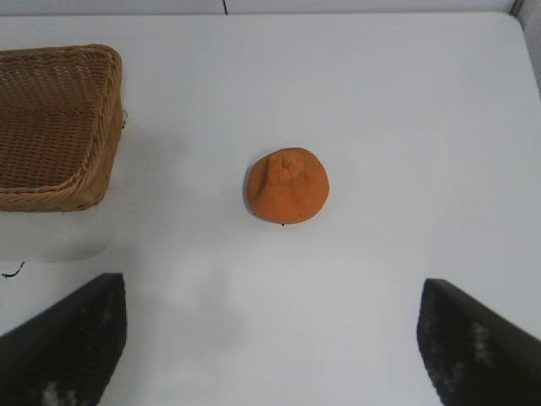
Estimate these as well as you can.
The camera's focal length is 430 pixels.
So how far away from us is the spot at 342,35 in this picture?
The depth of the spot at 342,35 is 57.3 centimeters.
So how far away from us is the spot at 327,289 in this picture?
The depth of the spot at 327,289 is 41.2 centimeters.
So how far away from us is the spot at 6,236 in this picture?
The depth of the spot at 6,236 is 46.4 centimeters.
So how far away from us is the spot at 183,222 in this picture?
The depth of the spot at 183,222 is 45.6 centimeters.
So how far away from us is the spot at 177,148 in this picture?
The depth of the spot at 177,148 is 50.2 centimeters.
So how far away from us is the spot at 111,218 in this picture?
The depth of the spot at 111,218 is 46.5 centimeters.
